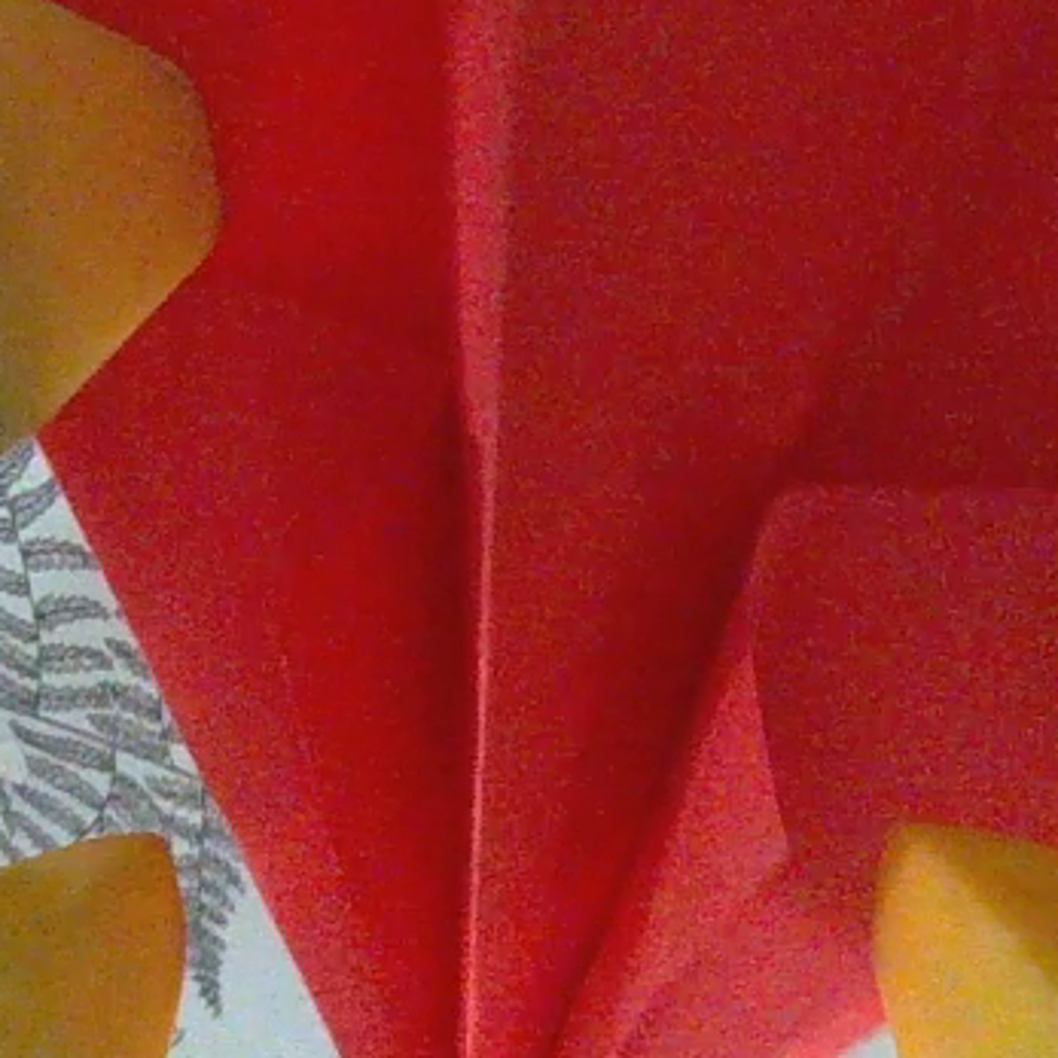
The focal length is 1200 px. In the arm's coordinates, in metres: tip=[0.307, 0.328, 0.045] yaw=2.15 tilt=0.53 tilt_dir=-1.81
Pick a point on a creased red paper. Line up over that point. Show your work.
Creased red paper: at (812, 163)
Where the gripper would land: (596, 813)
Error right in the image ≈ 0.018 m
Error up in the image ≈ 0.057 m
Image right, in the arm's axes = (cos(yaw), sin(yaw)) = (cos(2.15), sin(2.15)) = (-0.547, 0.837)
Image up, in the arm's axes = (-sin(yaw), cos(yaw)) = (-0.837, -0.547)
Move = error right × image right + error up × image up = 0.018 × (-0.547, 0.837) + 0.057 × (-0.837, -0.547) = (-0.058, -0.016) m
Goal = tip + move = (0.307, 0.328) + (-0.058, -0.016) = (0.249, 0.312) m
Distance to move = √((-0.058)² + (-0.016)²) = 0.060 m
Lined up already (within 0.02 m)? 0.060 ≥ 0.02, so no
